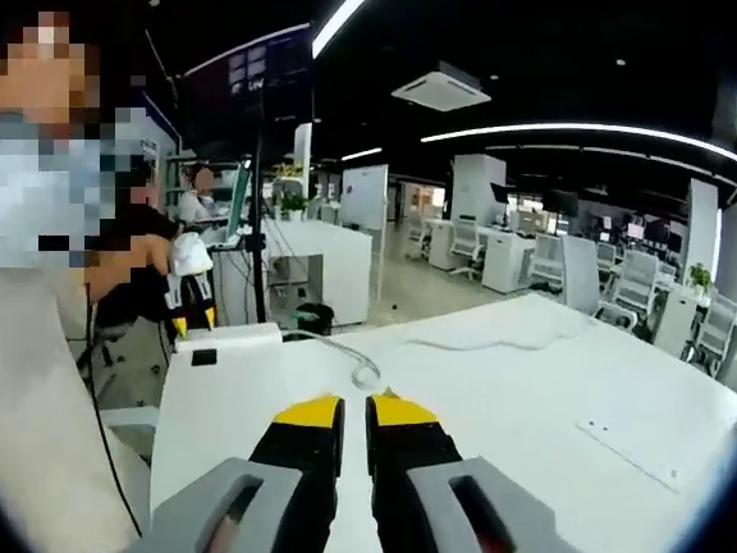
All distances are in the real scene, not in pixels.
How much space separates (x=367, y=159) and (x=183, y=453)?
5.08 meters

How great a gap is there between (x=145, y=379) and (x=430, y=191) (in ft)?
16.87

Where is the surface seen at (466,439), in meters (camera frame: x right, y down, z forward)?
(0.133, 0.217, 0.295)

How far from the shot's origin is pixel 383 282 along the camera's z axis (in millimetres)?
3412

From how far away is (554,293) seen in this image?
3.12 m

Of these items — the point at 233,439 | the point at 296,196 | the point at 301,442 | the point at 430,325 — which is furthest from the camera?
the point at 296,196

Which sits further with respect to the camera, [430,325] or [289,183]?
[289,183]

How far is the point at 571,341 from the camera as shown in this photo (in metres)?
0.55

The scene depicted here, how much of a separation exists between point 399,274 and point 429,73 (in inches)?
104.91

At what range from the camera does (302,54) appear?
569 mm

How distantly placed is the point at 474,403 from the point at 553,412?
14.8 cm

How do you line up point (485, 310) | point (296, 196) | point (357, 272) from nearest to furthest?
1. point (485, 310)
2. point (357, 272)
3. point (296, 196)

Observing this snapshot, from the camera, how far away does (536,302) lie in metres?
0.82

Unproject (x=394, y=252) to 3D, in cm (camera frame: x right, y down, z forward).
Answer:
(47.6, -42.8, 486.5)

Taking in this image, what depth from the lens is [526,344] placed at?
54.3 cm

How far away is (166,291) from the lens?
403 millimetres

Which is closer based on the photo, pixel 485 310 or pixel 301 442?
pixel 301 442

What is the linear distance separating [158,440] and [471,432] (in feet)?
1.37

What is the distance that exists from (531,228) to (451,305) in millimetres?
2536

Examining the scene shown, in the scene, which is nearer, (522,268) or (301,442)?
(301,442)

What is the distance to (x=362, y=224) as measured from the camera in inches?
101.41

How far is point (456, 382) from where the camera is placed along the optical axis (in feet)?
1.39

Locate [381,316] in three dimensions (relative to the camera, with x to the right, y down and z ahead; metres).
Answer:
(0.123, 0.366, 2.433)
